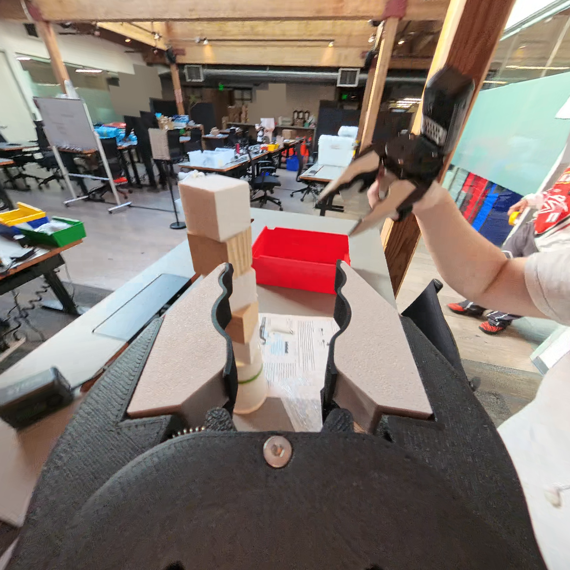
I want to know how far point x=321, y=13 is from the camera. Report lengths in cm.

420.7 centimeters or so.

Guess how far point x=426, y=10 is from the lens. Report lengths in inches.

Estimated at 156.1 inches.

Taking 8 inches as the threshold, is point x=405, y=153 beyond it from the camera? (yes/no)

yes

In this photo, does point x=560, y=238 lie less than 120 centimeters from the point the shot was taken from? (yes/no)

no

